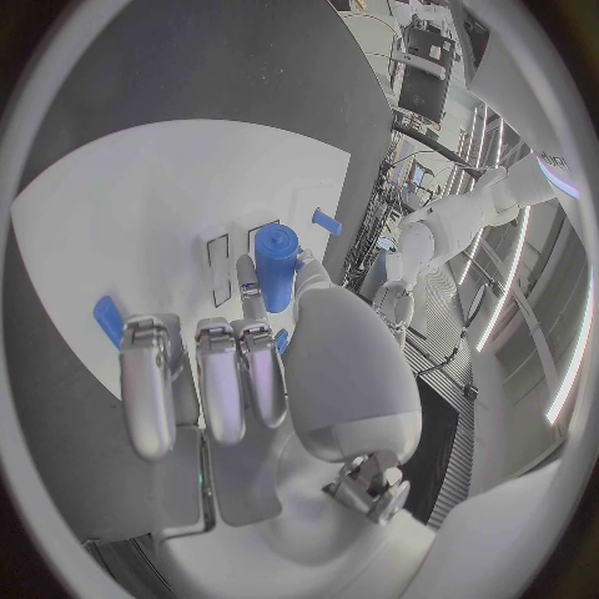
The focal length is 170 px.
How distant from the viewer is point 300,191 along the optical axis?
187 mm

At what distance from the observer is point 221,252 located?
0.126 meters

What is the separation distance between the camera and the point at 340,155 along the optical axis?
228mm

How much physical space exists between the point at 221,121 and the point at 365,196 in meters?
0.509

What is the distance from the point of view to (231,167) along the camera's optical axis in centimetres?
10.6

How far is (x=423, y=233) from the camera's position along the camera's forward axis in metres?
0.258

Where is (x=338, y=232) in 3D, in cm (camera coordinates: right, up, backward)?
(6.2, 7.4, -22.3)

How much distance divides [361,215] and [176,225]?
0.595 m

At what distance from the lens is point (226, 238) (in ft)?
0.409

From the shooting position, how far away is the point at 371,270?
96.1 cm

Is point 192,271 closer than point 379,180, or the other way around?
point 192,271

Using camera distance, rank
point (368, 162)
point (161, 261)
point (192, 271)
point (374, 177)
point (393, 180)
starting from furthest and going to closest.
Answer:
1. point (393, 180)
2. point (374, 177)
3. point (368, 162)
4. point (192, 271)
5. point (161, 261)

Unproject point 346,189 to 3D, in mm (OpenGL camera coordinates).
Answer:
(109, 184, -314)

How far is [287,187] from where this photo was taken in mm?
166

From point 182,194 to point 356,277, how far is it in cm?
90.2

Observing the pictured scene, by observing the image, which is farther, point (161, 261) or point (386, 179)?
point (386, 179)

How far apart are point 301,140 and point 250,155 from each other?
7.1 centimetres
